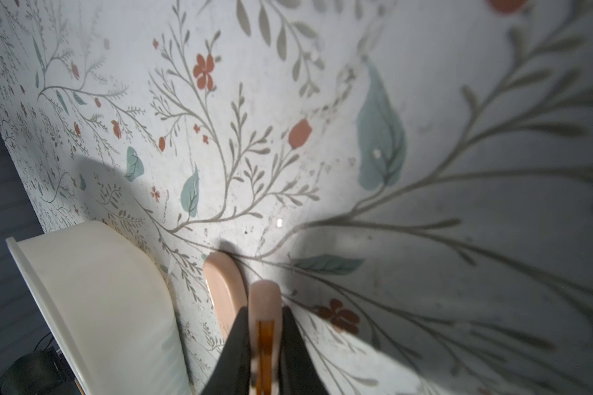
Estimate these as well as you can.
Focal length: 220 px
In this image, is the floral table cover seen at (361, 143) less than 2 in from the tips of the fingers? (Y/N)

N

